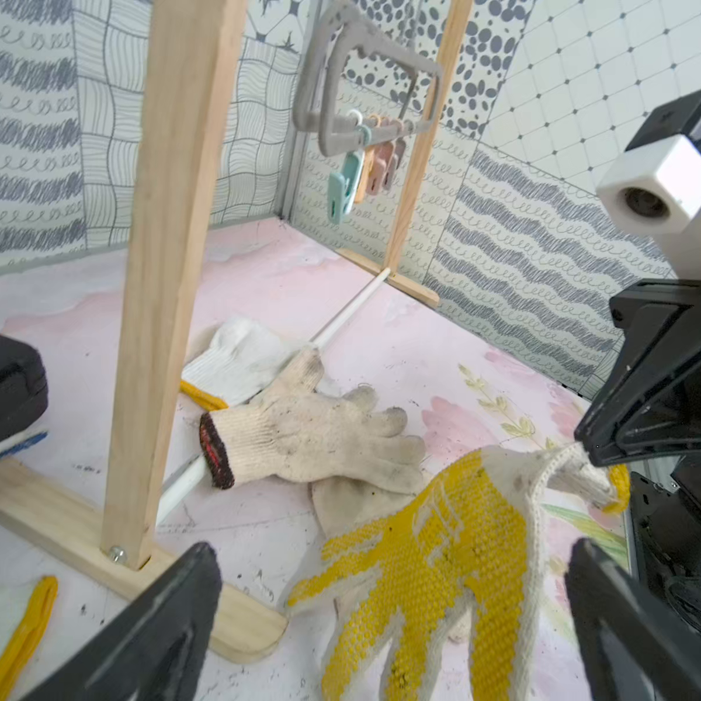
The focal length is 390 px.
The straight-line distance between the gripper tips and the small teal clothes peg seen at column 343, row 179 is 10.6 inches.
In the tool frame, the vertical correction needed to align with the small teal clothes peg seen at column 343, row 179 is 2.2 inches up.
